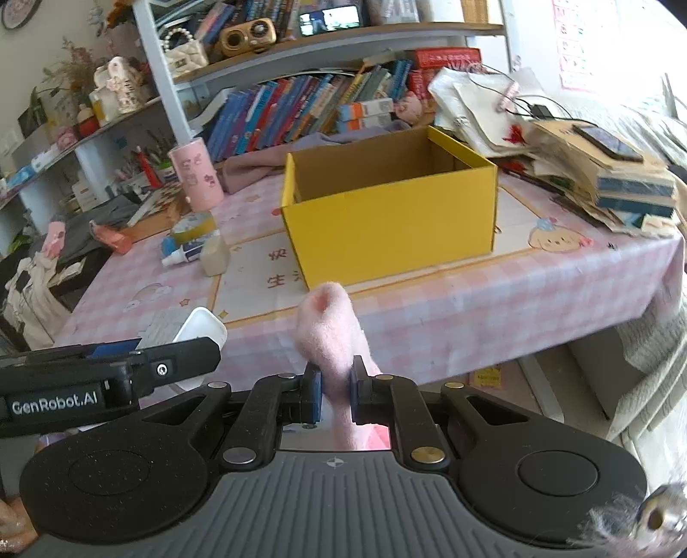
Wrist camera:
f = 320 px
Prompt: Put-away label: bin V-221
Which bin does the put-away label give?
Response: The label gives bin V-221.

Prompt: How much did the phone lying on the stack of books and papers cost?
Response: The photo can't show what the phone cost, so I can't tell.

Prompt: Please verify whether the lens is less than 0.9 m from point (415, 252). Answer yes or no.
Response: yes

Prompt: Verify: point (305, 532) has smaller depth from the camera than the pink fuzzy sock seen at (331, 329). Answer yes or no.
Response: yes

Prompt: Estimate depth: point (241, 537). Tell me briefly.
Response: It's roughly 0.035 m from the lens.

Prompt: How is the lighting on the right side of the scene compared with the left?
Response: Brighter, with washed-out areas

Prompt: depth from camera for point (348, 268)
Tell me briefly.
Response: Looks like 0.365 m.

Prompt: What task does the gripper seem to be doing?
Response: Moving a soft item, perhaps into a box

